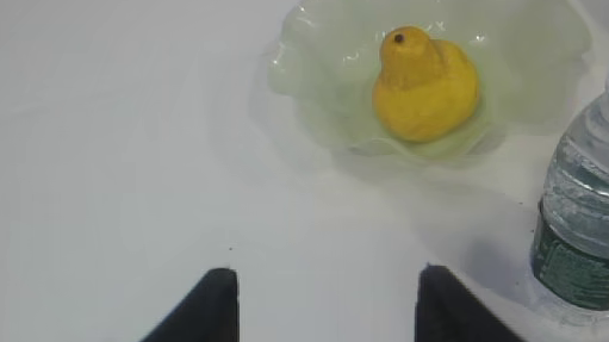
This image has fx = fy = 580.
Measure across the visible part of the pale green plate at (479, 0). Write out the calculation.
Actual span ≈ 21.3 cm
Opposite edges: (277, 48), (576, 60)
Apparent span = √((576 - 277)² + (60 - 48)²) = 299 px
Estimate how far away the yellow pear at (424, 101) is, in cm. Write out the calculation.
Actual span ≈ 7.0 cm
Opposite edges: (417, 141), (435, 39)
Apparent span = √((435 - 417)² + (141 - 39)²) = 104 px
Distance from the camera = focal length × actual span / apparent span = 580 × 7.0 / 104 = 39.0 cm
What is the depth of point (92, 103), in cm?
52.0
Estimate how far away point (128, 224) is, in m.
0.430
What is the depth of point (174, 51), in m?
0.546
